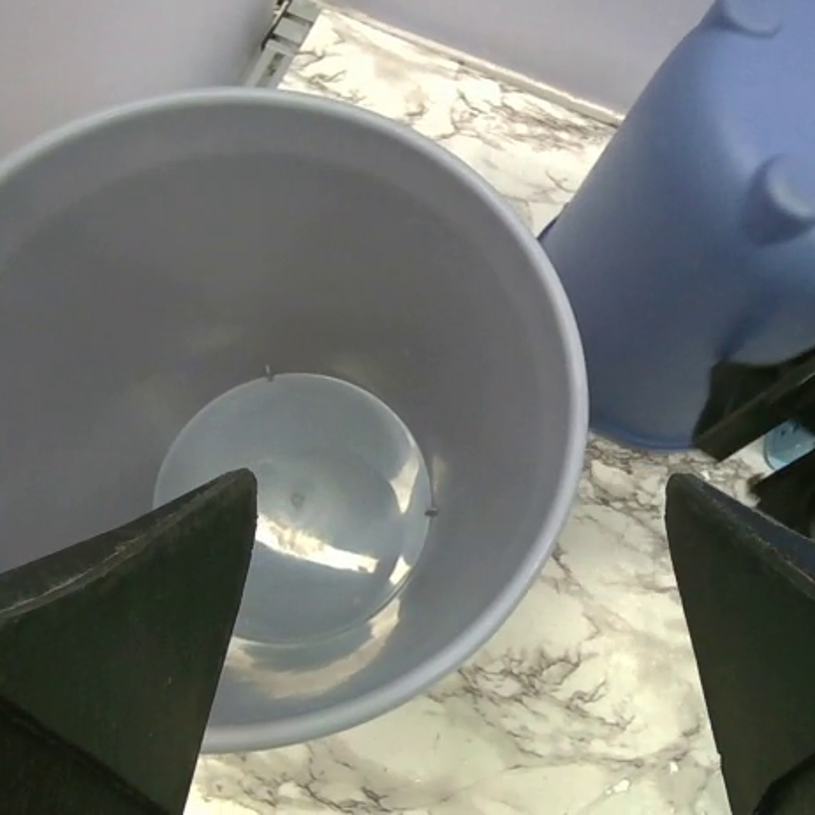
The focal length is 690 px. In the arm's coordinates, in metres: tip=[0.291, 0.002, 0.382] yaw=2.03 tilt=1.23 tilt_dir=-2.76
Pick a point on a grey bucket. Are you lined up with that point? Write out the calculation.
Grey bucket: at (190, 287)
Spot straight below the gripper: (372, 603)
Error right in the picture ≈ -0.114 m
Error up in the picture ≈ 0.152 m
Picture right, in the arm's axes = (cos(yaw), sin(yaw)) = (cos(2.03), sin(2.03)) = (-0.443, 0.896)
Picture up, in the arm's axes = (-sin(yaw), cos(yaw)) = (-0.896, -0.443)
Move = error right × picture right + error up × picture up = -0.114 × (-0.443, 0.896) + 0.152 × (-0.896, -0.443) = (-0.086, -0.169) m
New position = tip + move = (0.291, 0.002) + (-0.086, -0.169) = (0.205, -0.167) m
Length of the move = √((-0.086)² + (-0.169)²) = 0.190 m
Lined up (within 0.02 m)? 0.190 ≥ 0.02, so no
